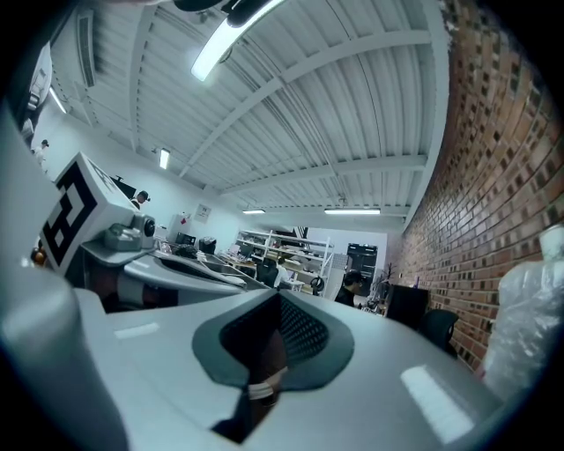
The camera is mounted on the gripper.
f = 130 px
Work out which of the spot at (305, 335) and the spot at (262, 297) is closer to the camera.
That's the spot at (305, 335).
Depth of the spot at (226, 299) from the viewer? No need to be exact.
8 centimetres from the camera.
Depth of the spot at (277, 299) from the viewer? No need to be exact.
Estimated at 10 centimetres.
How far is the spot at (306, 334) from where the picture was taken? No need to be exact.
Close to 7 centimetres.
